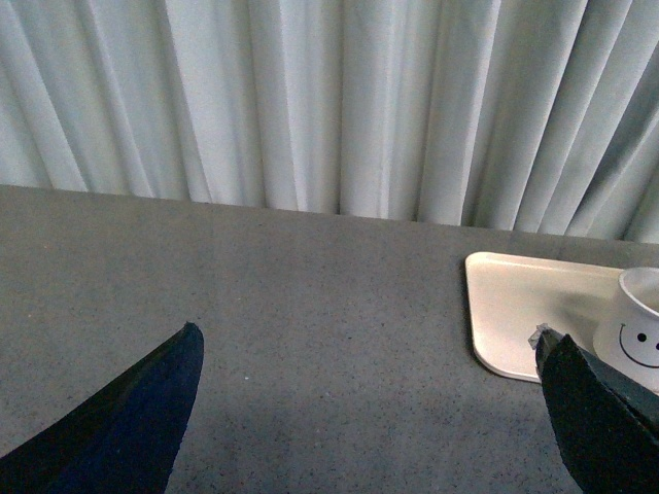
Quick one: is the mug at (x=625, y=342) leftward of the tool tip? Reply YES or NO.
NO
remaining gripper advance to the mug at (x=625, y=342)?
219 millimetres
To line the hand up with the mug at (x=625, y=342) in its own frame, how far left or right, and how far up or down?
277 millimetres right, then 201 millimetres down
